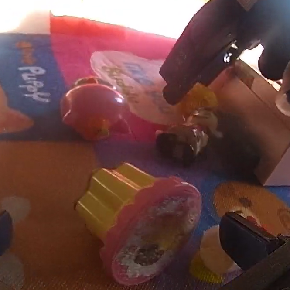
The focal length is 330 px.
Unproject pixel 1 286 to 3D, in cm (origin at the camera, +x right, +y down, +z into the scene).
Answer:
(-3.3, 3.4, 6.6)

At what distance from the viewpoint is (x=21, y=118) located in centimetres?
22.8

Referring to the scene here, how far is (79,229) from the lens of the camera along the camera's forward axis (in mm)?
169

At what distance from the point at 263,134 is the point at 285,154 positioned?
2.9cm

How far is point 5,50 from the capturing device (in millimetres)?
312

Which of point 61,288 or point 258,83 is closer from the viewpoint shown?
point 61,288

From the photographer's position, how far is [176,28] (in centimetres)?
43.6

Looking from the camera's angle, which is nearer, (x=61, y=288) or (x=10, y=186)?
(x=61, y=288)

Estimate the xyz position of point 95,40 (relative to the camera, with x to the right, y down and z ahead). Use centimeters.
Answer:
(-5.9, -12.8, 38.2)

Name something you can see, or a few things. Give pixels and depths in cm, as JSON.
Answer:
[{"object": "round pink toy", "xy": [94, 109], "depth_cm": 21.7}, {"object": "brown cardboard box", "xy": [265, 126], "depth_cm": 25.9}]

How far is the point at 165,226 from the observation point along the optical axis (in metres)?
0.14

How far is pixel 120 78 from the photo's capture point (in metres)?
0.34

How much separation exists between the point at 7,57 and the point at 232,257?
0.922ft

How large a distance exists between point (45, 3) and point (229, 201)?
1.018ft

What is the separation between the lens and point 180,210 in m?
0.14

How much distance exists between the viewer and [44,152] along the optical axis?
0.681 feet

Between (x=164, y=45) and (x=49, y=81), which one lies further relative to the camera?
(x=164, y=45)

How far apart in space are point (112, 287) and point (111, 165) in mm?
92
